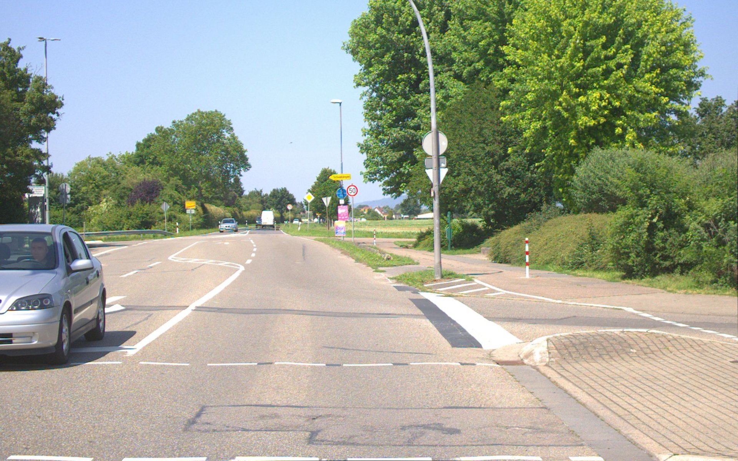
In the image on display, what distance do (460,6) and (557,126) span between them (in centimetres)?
881

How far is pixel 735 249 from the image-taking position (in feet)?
79.0

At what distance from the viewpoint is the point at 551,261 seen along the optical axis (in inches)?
1439

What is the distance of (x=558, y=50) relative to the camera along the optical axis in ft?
176

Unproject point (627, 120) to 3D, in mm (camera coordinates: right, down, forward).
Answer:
(10493, -4210, 52995)

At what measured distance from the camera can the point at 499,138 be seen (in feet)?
189

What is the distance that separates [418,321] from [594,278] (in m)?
11.7

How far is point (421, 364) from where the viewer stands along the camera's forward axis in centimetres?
1317

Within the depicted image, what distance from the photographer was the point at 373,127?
2788 inches

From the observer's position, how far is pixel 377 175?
229 ft

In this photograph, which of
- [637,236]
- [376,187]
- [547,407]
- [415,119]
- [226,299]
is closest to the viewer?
[547,407]

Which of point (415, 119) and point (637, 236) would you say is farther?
point (415, 119)

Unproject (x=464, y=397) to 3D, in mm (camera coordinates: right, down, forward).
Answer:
(803, 1404, 10842)

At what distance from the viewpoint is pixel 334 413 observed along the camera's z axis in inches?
401

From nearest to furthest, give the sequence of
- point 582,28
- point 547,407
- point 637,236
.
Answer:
point 547,407 < point 637,236 < point 582,28

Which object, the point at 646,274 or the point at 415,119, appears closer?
the point at 646,274

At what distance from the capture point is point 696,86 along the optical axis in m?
55.8

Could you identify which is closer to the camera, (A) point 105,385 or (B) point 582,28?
(A) point 105,385

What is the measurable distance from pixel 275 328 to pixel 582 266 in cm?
1781

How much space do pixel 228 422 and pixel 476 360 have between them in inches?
184

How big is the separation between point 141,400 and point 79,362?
2.84 m

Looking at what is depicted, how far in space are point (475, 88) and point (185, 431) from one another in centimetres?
5317

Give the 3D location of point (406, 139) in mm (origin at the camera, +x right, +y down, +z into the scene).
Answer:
(2059, -4405, 67686)
